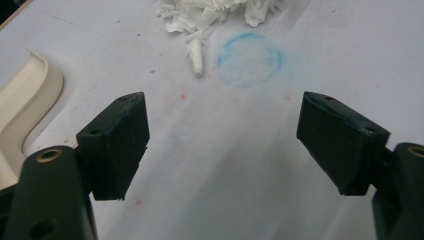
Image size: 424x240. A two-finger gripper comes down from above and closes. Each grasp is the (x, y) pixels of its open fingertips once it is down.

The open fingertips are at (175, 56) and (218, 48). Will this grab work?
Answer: Yes

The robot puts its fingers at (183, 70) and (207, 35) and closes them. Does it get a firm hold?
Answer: No

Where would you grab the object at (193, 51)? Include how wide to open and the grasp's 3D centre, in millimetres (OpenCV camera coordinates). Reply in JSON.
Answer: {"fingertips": [[173, 62], [221, 46]], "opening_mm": 40, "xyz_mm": [-12, -51, 169]}

